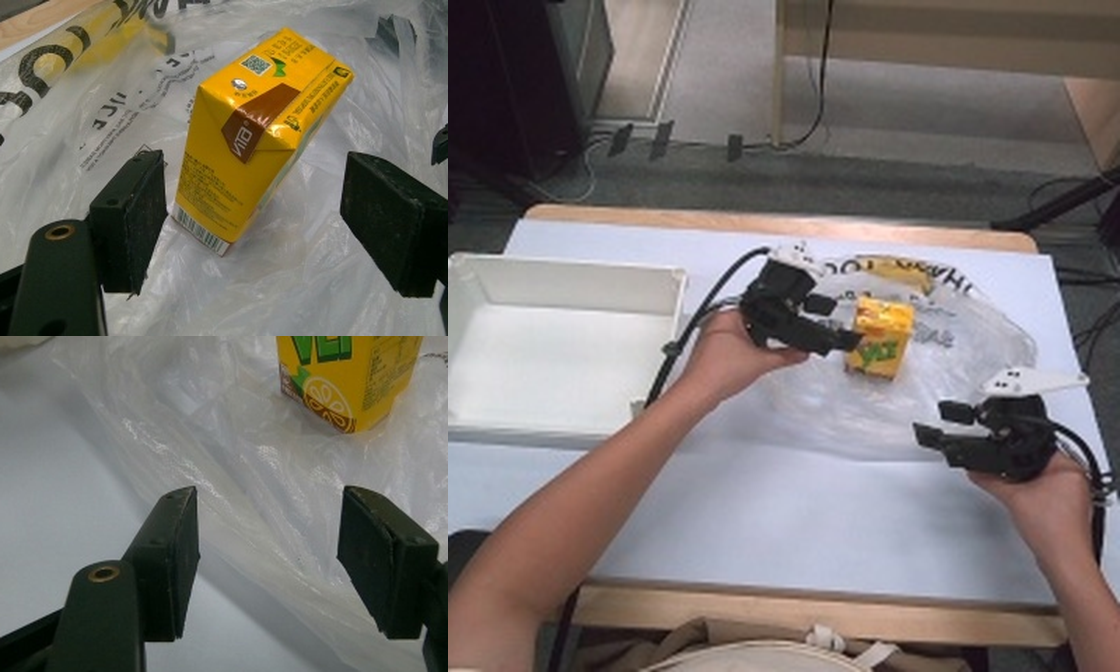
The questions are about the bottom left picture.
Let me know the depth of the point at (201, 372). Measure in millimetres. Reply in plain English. From the viewpoint of this photo, the point at (201, 372) is 250 mm away.
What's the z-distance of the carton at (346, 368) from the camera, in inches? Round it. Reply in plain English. The carton at (346, 368) lies at roughly 6 in from the camera.
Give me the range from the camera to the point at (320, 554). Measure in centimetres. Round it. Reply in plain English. Looking through the camera, the point at (320, 554) is about 16 cm away.
